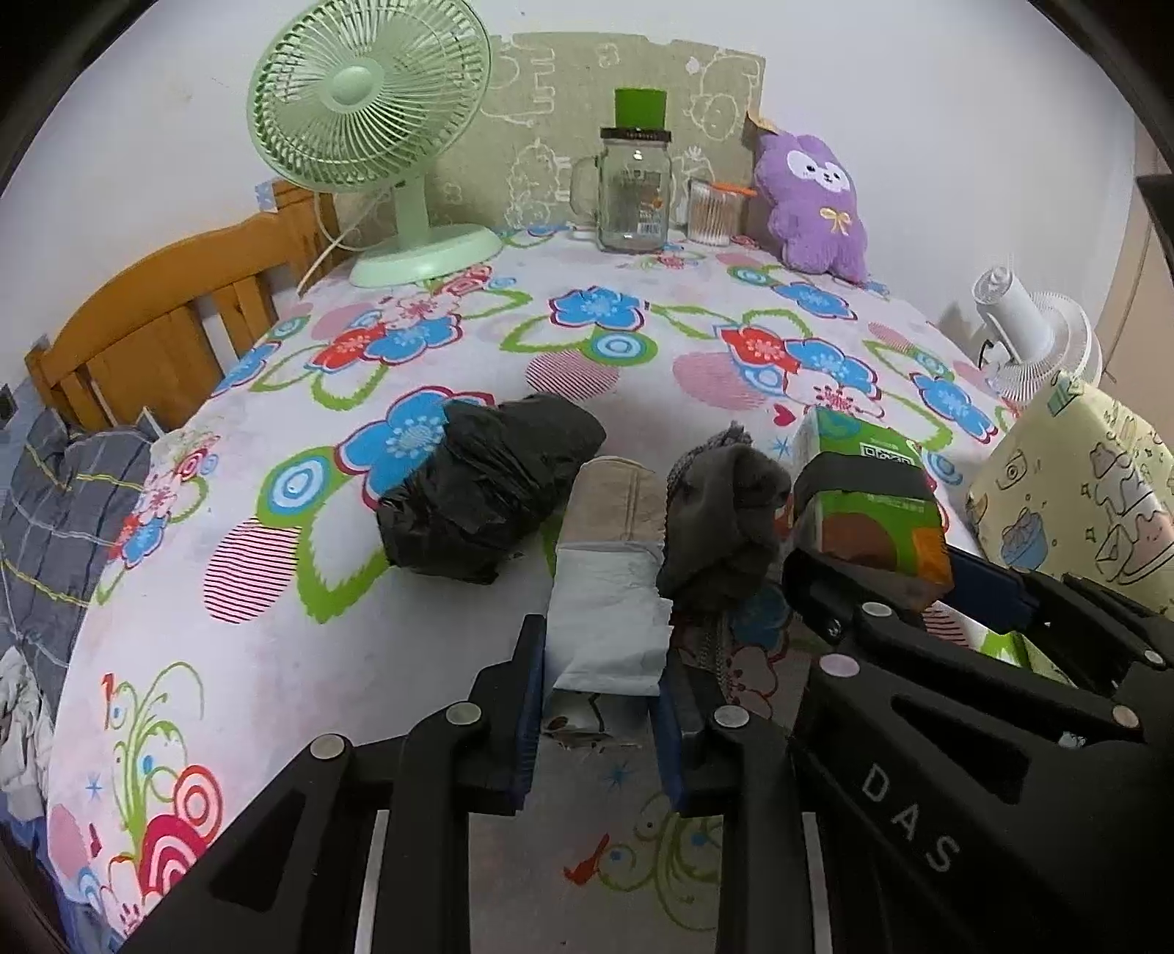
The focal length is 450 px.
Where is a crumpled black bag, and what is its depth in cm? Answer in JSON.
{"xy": [478, 485], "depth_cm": 14.9}
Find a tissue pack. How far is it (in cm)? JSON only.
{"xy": [873, 514], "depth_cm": 12.0}
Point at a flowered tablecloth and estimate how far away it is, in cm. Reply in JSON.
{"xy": [366, 623], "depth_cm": 14.6}
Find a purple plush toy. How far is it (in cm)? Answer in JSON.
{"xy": [814, 205], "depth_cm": 37.4}
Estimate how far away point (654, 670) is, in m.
0.096
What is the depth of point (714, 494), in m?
0.119
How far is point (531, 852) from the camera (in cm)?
9.9
